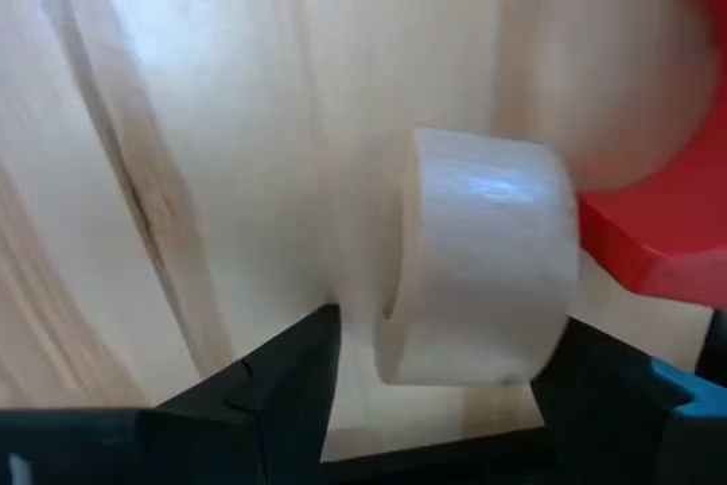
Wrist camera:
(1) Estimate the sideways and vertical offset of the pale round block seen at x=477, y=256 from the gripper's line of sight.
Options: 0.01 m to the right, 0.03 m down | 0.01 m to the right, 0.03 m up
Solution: 0.01 m to the right, 0.03 m up
